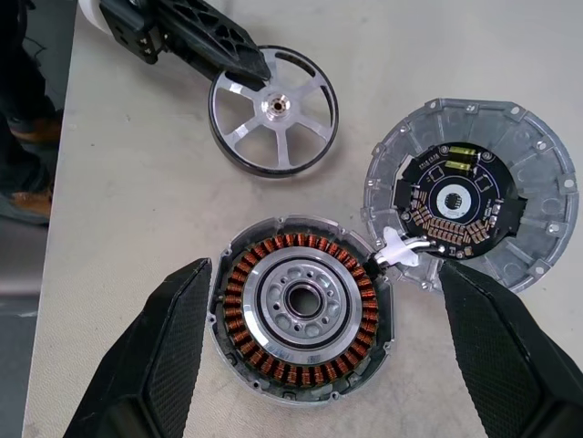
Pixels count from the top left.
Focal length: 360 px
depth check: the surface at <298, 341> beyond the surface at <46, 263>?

no

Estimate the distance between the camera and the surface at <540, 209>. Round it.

~13 cm

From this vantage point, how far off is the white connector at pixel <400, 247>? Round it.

~17 cm

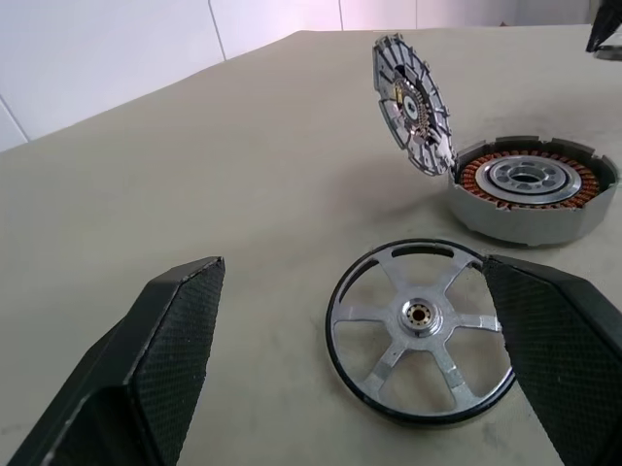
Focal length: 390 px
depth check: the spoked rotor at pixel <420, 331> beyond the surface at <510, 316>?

yes

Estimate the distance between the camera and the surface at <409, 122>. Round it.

~23 cm

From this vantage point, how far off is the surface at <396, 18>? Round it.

~97 cm

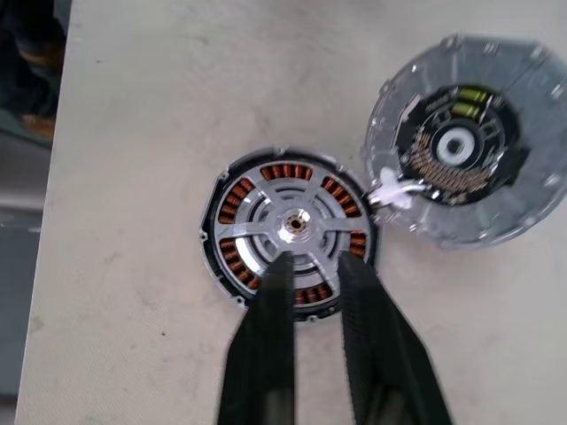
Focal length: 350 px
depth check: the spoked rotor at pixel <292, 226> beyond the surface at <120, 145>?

no

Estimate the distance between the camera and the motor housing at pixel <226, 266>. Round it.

~15 cm

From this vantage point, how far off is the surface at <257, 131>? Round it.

~23 cm

